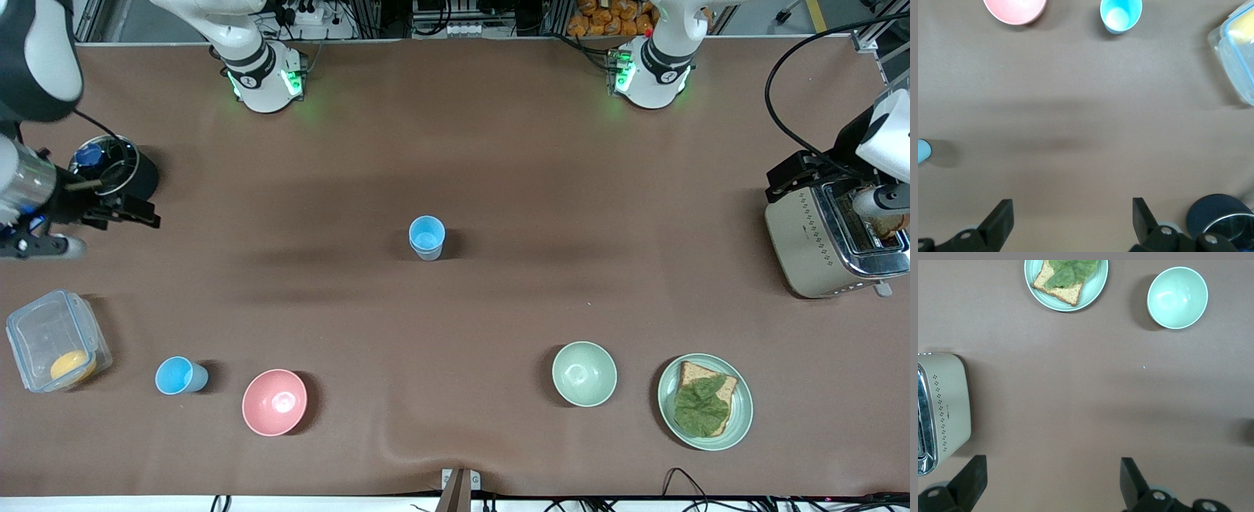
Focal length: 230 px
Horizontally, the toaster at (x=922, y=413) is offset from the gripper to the left.
